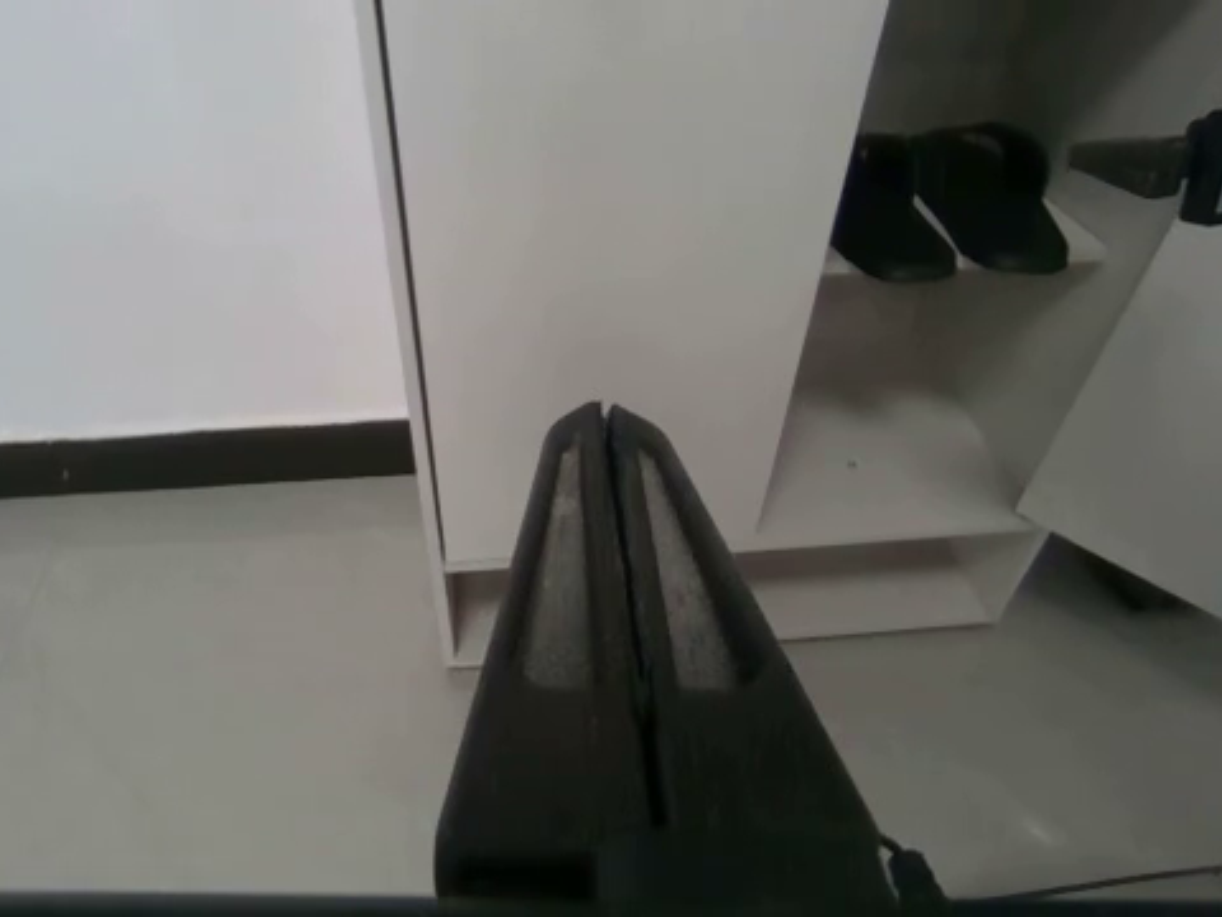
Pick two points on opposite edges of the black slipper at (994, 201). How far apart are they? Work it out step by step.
Actual size ≈ 6.9 cm
Edges: (934, 215), (1043, 190)
Apparent size = √((1043 - 934)² + (215 - 190)²) = 112 px
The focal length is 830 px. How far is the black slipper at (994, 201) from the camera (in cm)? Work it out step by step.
Distance from the camera = focal length × actual size / apparent size = 830 × 6.9 / 112 = 51.1 cm
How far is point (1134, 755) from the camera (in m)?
0.592
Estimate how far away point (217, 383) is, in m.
0.696
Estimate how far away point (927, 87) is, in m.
0.597
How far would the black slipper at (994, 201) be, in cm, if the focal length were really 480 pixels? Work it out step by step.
Distance from the camera = focal length × actual size / apparent size = 480 × 6.9 / 112 = 29.6 cm
